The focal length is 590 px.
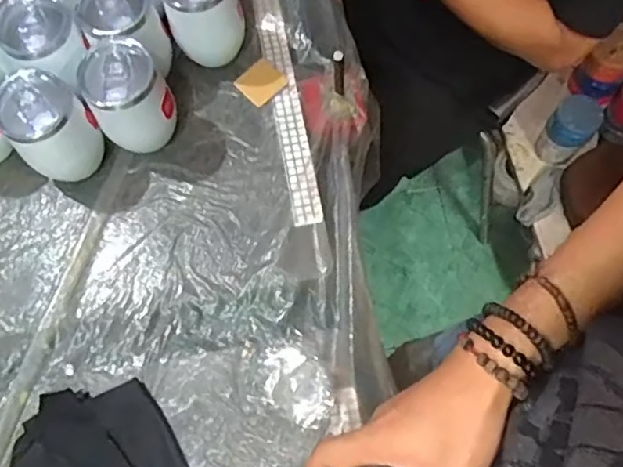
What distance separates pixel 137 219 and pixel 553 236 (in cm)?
98.3

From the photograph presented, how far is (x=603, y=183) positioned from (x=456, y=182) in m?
0.49

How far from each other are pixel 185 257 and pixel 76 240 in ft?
0.42

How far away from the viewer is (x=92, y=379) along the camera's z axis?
607 mm

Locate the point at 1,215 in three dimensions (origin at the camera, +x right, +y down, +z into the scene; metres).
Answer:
(-0.355, -0.021, 0.678)

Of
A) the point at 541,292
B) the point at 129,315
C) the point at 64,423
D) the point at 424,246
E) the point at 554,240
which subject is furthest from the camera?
the point at 424,246

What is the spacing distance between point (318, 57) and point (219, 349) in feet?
1.23

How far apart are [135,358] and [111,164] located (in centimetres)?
23.4

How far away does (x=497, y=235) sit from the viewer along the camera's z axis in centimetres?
153.5

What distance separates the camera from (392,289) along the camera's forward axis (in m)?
1.51

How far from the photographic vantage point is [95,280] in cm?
64.1

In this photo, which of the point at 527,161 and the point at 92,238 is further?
the point at 527,161

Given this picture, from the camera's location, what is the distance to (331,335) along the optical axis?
0.61 m

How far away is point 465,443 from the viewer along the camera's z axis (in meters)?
0.35

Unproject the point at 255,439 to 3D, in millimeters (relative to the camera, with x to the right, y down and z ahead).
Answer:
(-55, 202, 579)

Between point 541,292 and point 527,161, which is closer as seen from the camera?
point 541,292

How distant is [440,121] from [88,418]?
2.703 feet

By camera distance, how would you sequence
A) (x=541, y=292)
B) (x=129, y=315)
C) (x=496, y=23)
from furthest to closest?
(x=496, y=23), (x=129, y=315), (x=541, y=292)

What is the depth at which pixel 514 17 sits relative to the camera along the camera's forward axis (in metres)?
0.77

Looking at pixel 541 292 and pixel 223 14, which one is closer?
pixel 541 292

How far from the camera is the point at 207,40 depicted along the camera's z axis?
691 millimetres

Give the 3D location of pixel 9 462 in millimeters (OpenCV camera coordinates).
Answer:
(-298, 225, 583)

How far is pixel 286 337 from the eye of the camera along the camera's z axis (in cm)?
60.9
